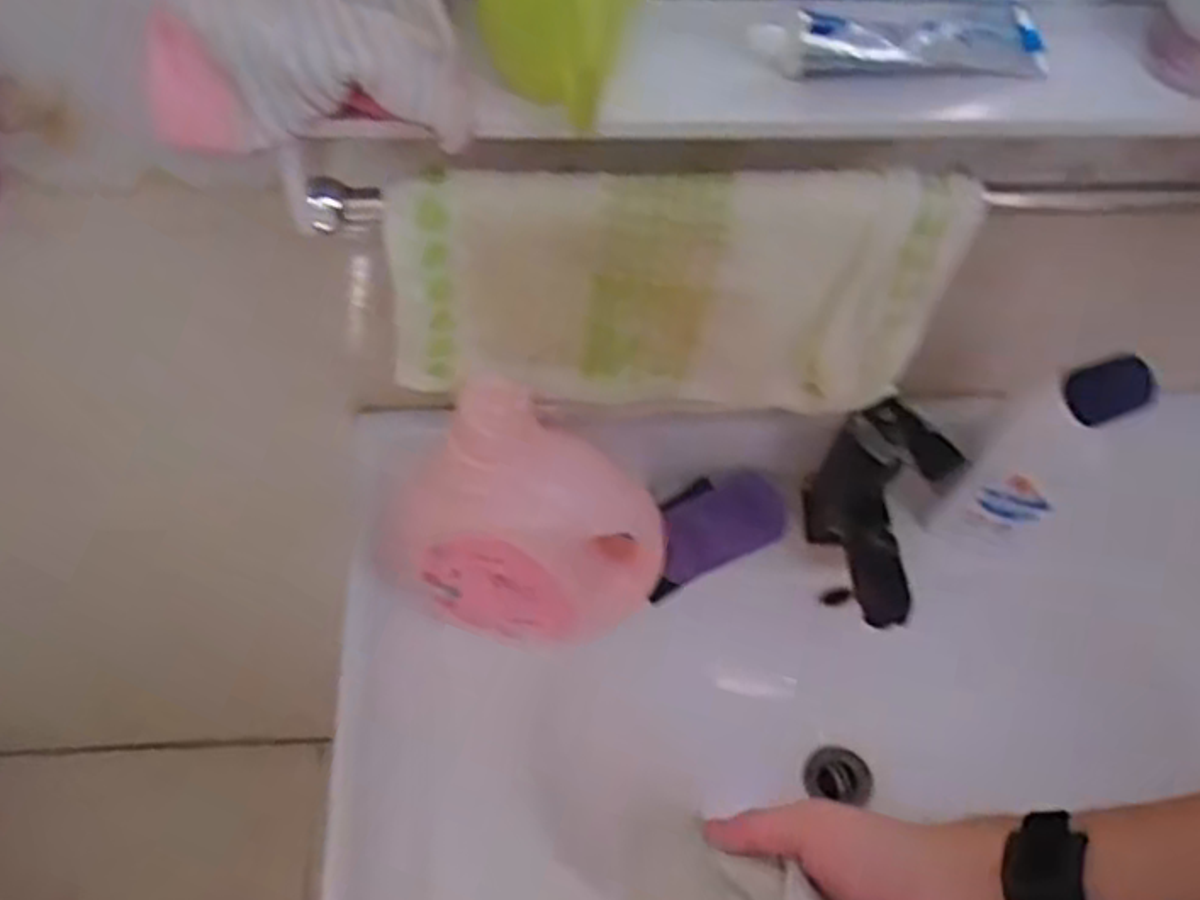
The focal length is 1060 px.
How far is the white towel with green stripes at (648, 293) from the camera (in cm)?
65.9
